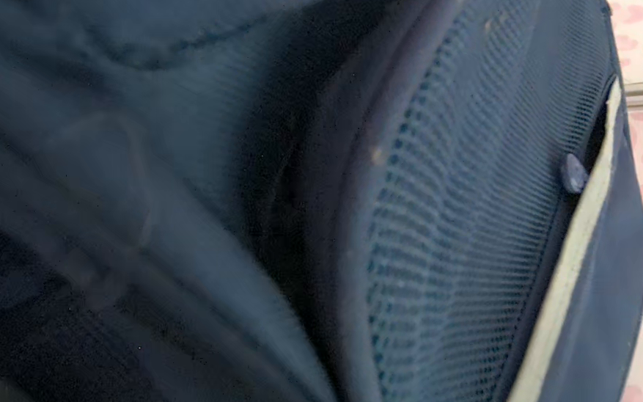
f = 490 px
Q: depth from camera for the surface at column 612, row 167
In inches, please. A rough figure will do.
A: Around 8 inches.
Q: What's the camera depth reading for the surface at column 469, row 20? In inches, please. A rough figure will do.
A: 3 inches.
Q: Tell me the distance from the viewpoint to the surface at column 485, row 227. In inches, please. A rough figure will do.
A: Approximately 5 inches.
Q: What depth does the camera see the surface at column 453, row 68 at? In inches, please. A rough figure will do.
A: That's 3 inches.
